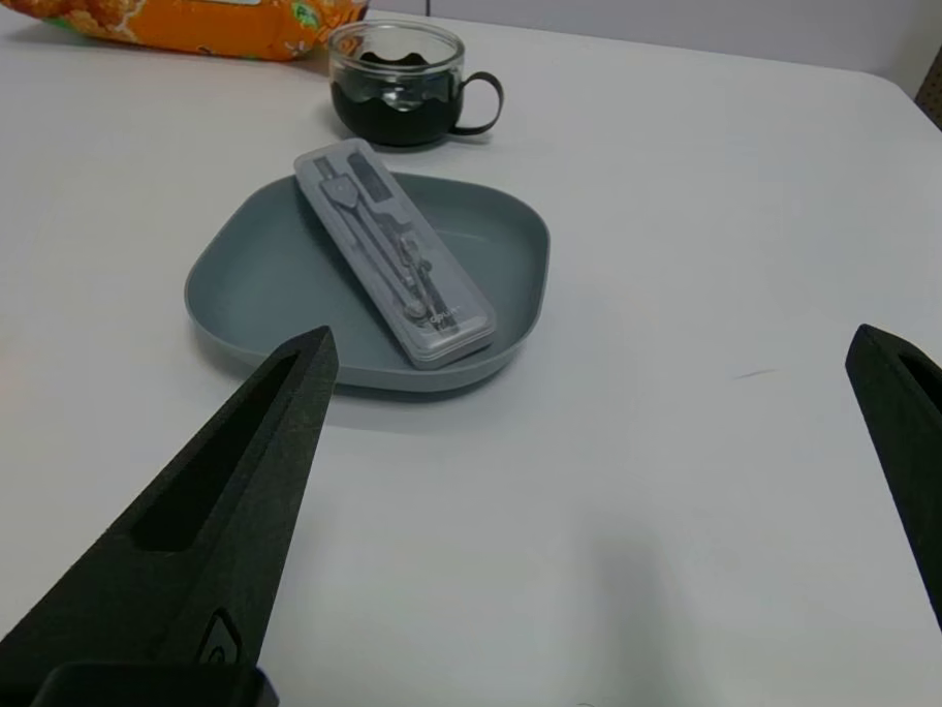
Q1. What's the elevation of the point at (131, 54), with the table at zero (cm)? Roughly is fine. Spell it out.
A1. zero centimetres

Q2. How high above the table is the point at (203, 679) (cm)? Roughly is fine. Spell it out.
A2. twelve centimetres

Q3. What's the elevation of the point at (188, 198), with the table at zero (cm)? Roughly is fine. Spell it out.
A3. zero centimetres

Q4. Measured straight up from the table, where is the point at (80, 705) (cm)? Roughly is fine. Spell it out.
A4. twelve centimetres

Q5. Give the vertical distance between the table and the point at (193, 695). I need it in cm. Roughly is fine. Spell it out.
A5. twelve centimetres

